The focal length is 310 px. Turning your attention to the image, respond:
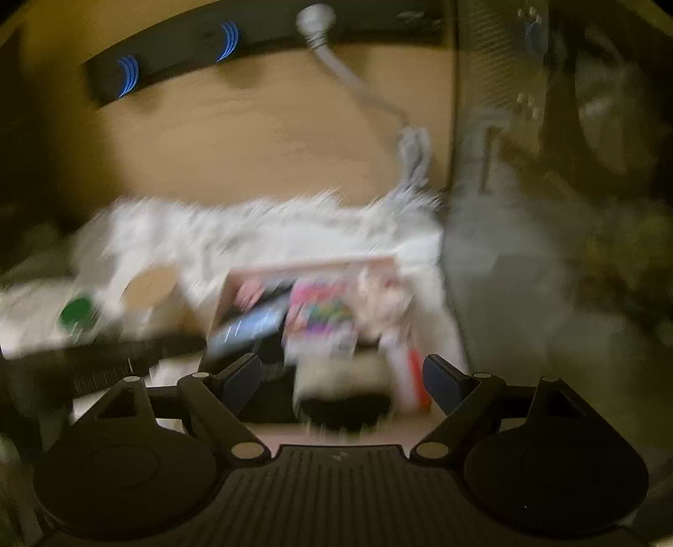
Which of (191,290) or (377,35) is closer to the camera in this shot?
(377,35)

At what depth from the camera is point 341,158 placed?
39.7 cm

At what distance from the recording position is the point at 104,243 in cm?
40.8

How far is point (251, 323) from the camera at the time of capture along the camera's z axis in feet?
0.857

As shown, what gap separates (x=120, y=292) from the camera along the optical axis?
0.396 metres

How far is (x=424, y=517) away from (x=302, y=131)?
0.414 meters

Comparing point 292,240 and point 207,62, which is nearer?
point 207,62

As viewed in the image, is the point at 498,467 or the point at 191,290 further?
the point at 191,290

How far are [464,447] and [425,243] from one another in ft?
1.266

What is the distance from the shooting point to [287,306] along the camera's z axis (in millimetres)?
283

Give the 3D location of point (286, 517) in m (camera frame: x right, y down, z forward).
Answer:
(-0.009, 0.037, 0.039)

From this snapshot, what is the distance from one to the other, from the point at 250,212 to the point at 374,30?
0.981 ft

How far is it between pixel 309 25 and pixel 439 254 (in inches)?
12.51

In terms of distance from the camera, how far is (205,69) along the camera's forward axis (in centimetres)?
30.9

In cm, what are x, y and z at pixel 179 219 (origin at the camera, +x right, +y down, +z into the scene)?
(-23.7, -9.4, 41.2)

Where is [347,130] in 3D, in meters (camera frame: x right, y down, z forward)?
(0.009, -0.198, 0.371)

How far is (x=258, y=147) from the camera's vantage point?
38.7 centimetres

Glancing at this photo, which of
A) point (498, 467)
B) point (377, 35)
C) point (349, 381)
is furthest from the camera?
point (377, 35)

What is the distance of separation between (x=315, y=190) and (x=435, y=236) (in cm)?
17.9

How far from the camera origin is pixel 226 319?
31.8 cm

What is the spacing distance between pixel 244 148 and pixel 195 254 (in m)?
0.167

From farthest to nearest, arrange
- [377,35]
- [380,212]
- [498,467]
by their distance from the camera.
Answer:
[380,212] → [377,35] → [498,467]

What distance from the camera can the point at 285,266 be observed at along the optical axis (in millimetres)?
362
